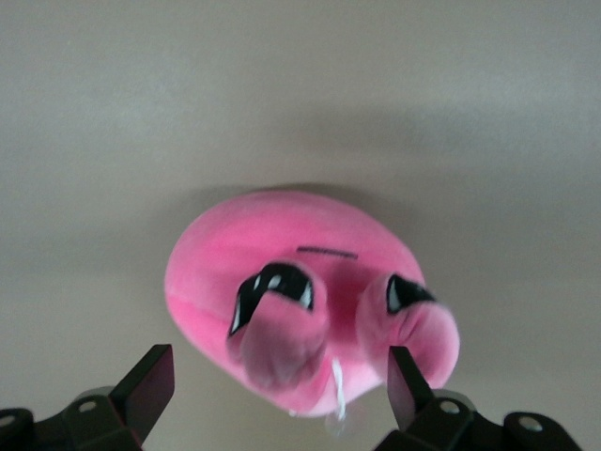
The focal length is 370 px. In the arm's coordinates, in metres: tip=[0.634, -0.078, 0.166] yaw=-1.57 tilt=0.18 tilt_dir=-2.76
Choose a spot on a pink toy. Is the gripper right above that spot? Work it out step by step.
Pink toy: pixel (291, 287)
Spot straight below the gripper: (280, 347)
Error right in the image ~ 0.007 m
Error up in the image ~ 0.023 m
Image right, in the arm's axes = (cos(yaw), sin(yaw)) = (cos(-1.57), sin(-1.57)) = (0.001, -1.000)
Image up, in the arm's axes = (-sin(yaw), cos(yaw)) = (1.000, 0.001)
Move = error right * image right + error up * image up = 0.007 * (0.001, -1.000) + 0.023 * (1.000, 0.001) = (0.023, -0.007) m
Target = tip + move = (0.634, -0.078) + (0.023, -0.007) = (0.657, -0.085) m
Length of the move = sqrt(0.023**2 + (-0.007)**2) = 0.024 m
Lined up (within 0.02 m)? 0.024 >= 0.02, so no
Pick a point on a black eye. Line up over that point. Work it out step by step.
Black eye: pixel (404, 293)
Spot straight below the gripper: (280, 347)
Error right in the image ~ 0.065 m
Error up in the image ~ 0.021 m
Image right, in the arm's axes = (cos(yaw), sin(yaw)) = (cos(-1.57), sin(-1.57)) = (0.001, -1.000)
Image up, in the arm's axes = (-sin(yaw), cos(yaw)) = (1.000, 0.001)
Move = error right * image right + error up * image up = 0.065 * (0.001, -1.000) + 0.021 * (1.000, 0.001) = (0.021, -0.065) m
Target = tip + move = (0.634, -0.078) + (0.021, -0.065) = (0.655, -0.143) m
Length of the move = sqrt(0.021**2 + (-0.065)**2) = 0.068 m
Already lined up (within 0.02 m)? 0.068 >= 0.02, so no
